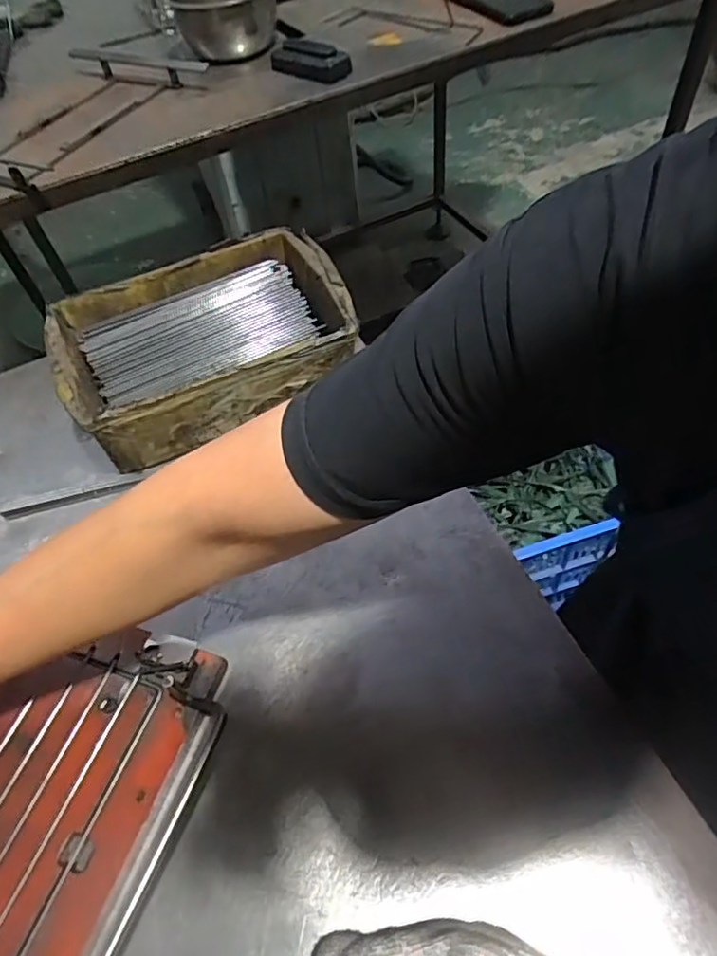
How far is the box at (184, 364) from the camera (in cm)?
54.2
